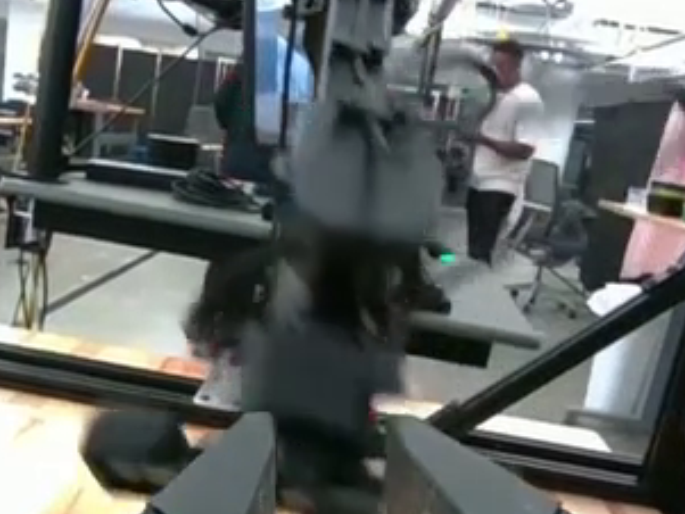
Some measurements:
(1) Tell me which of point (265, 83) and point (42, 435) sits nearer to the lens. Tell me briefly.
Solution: Point (42, 435) is nearer.
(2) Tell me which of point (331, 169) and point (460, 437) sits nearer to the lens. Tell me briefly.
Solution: Point (331, 169) is nearer.
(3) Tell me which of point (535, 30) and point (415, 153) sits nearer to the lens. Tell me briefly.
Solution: Point (415, 153) is nearer.
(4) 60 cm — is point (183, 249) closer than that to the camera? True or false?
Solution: False.
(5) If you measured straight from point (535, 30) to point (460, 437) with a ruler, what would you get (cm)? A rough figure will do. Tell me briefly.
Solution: It comes to 414 cm.
